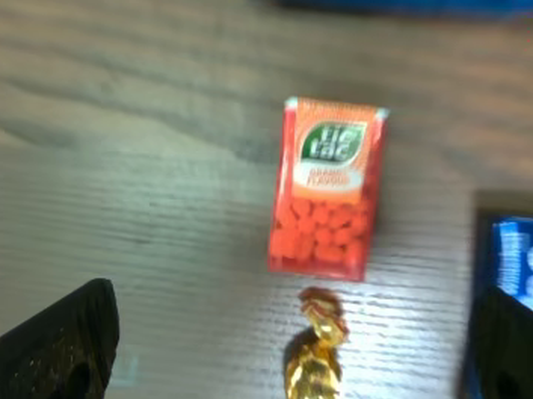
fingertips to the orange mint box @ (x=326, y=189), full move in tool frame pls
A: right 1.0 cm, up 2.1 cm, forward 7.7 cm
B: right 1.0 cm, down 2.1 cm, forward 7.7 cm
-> B: right 1.0 cm, down 2.1 cm, forward 7.7 cm
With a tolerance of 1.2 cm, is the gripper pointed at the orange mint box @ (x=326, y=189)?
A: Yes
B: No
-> B: No
